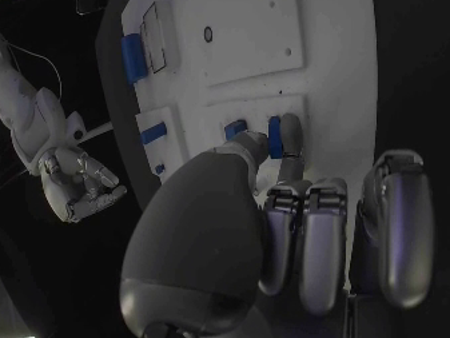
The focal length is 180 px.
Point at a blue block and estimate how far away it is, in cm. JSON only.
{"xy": [132, 51], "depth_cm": 23.2}
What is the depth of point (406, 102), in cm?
9.6
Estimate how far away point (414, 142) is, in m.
0.099
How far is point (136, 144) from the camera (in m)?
0.445
